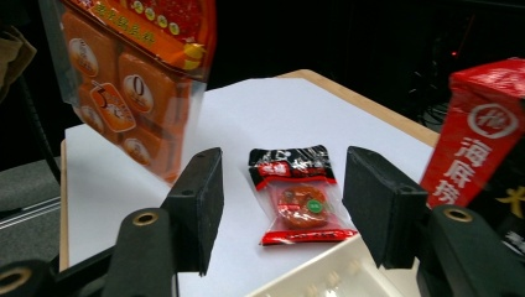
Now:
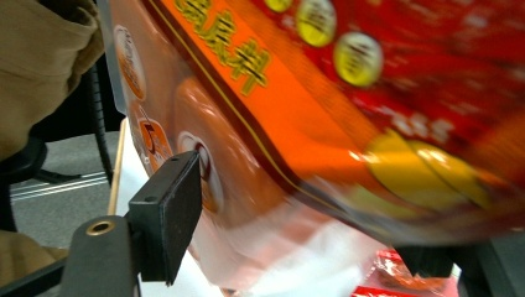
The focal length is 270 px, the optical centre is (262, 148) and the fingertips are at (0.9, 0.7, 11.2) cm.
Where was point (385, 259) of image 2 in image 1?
[285, 209]
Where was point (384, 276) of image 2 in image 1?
[285, 221]
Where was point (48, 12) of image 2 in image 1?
out of view
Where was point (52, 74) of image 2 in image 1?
out of view
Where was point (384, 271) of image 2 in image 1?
[284, 217]
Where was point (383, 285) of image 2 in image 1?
[286, 227]
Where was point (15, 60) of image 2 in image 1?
out of view
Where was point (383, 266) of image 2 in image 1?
[283, 214]
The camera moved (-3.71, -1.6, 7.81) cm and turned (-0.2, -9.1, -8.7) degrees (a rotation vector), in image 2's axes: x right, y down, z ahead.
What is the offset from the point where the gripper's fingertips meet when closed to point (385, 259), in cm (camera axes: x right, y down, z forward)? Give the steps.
Match in image 1: (285, 209)
Lens distortion: small
Corrected for the turn = (285, 209) rotated by (0.2, 9.1, 8.7) degrees = (319, 216)
Parallax in x = 319 - 385 = -66 px
Pixels from centre = 319 - 262 = 57 px
Depth = (focal length · move right - pixels from centre · move ahead) / parallax = (270 · (-3.71) - 57 · 7.81) / (-66) = (-1001.7 - 445.17) / (-66) = -1446.87 / (-66) = 21.9 cm
Right of the camera ≈ 10.1 cm
Down from the camera ≈ 9.0 cm
Offset = (right, down, depth) - fingertips = (10.1, 9.0, 21.9) - (0.9, 0.7, 11.2) = (9.2, 8.3, 10.7) cm
Would closing now pinch that exact spot? no
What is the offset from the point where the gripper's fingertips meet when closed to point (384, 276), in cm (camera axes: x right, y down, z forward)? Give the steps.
Match in image 1: (285, 221)
Lens distortion: small
Corrected for the turn = (285, 221) rotated by (0.2, 9.1, 8.7) degrees = (317, 228)
Parallax in x = 317 - 384 = -67 px
Pixels from centre = 317 - 262 = 55 px
Depth = (focal length · move right - pixels from centre · move ahead) / parallax = (270 · (-3.71) - 55 · 7.81) / (-67) = (-1001.7 - 429.55) / (-67) = -1431.25 / (-67) = 21.4 cm
Right of the camera ≈ 9.8 cm
Down from the camera ≈ 10.2 cm
Offset = (right, down, depth) - fingertips = (9.8, 10.2, 21.4) - (0.9, 0.7, 11.2) = (8.9, 9.5, 10.2) cm
Would closing now pinch that exact spot? no
